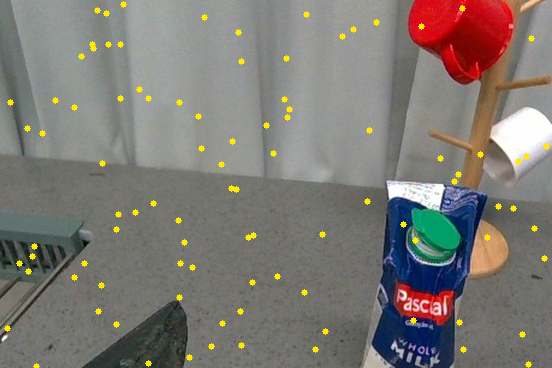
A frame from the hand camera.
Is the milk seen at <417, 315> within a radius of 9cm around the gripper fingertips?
no
